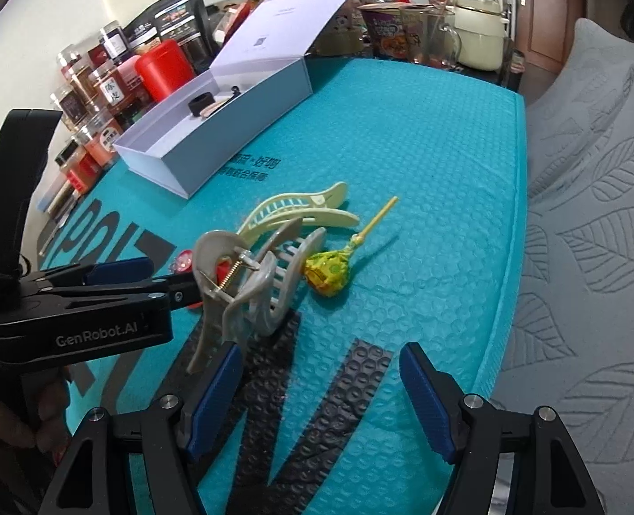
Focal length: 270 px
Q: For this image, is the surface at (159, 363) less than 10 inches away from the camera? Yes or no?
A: Yes
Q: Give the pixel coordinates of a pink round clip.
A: No pink round clip in view
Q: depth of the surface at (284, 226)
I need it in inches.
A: 6.9 inches
